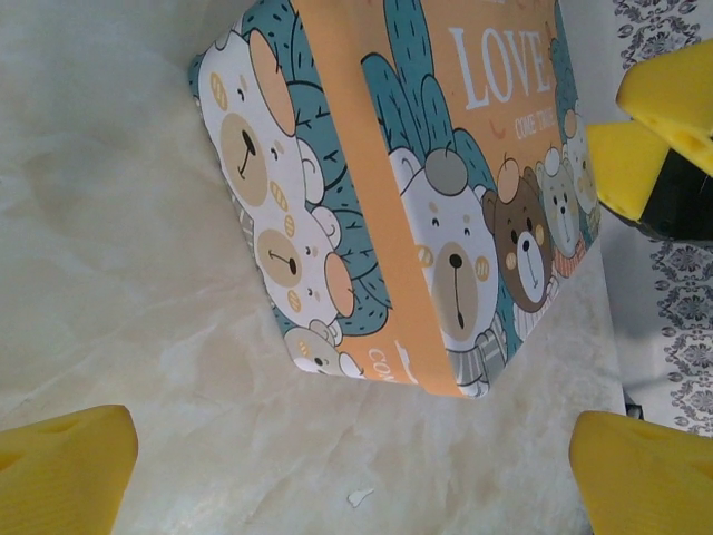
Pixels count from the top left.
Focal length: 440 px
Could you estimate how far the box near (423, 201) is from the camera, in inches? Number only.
4.4
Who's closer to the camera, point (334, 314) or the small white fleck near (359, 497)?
point (334, 314)
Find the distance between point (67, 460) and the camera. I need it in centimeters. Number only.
7.3
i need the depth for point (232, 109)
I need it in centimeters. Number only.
13.4
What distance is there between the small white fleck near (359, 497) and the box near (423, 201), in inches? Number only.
5.5
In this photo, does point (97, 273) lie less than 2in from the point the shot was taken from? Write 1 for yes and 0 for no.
0
